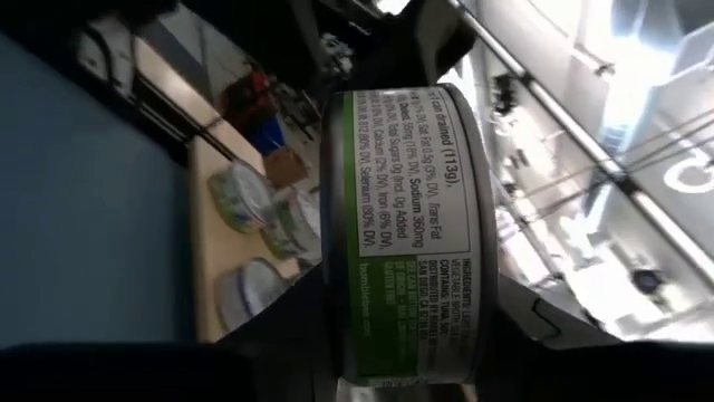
what depth is the seventh tin at pixel x=407, y=233 at
Give it in feet.
=> Depth: 0.2 feet.
how far between the seventh tin at pixel x=407, y=233 and the surface at x=539, y=139
Give it in feet.
=> approx 13.8 feet
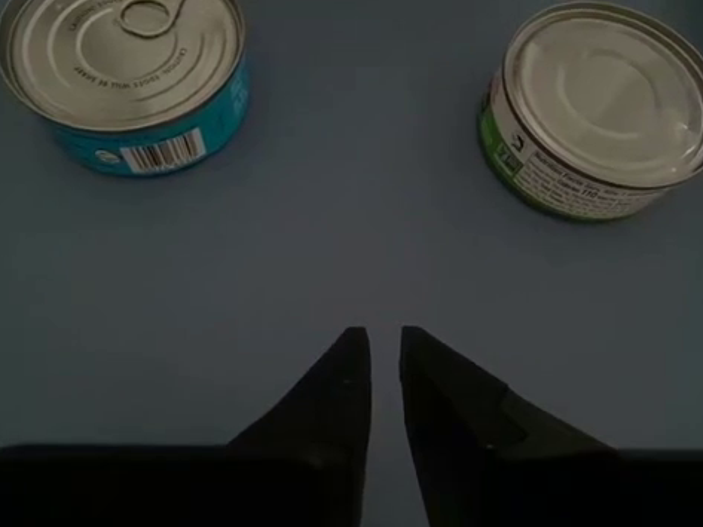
what depth is the green tin at pixel x=608, y=100 at
Give it in feet.
=> Depth: 0.6 feet.
how far between the teal tin at pixel x=127, y=63 and the green tin at pixel x=608, y=100
Give it in feet.
=> approx 0.6 feet
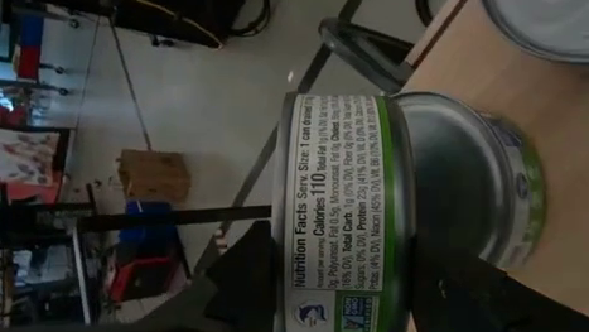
what depth is the green-labelled tin at pixel x=338, y=229 at
Give it in feet.
=> Depth: 0.3 feet.
how far between the surface at x=400, y=6 and the surface at x=203, y=239
Give it in feet.
=> approx 5.8 feet
